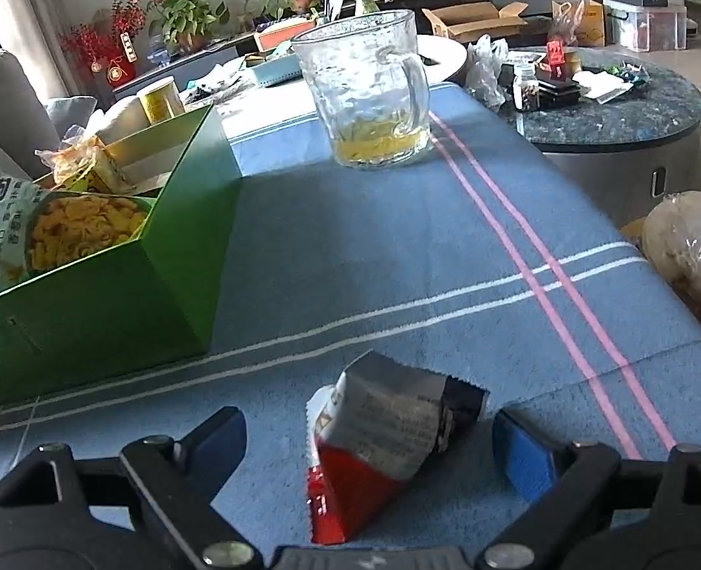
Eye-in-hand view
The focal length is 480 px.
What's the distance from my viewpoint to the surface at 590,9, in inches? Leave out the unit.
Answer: 77.4
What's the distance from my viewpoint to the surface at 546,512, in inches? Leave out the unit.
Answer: 2.5
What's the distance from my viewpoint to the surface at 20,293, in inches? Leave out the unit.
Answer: 7.2
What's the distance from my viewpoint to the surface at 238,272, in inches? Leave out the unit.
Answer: 10.4
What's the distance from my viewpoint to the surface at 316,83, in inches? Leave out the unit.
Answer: 11.5
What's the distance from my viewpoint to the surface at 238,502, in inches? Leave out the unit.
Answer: 6.0
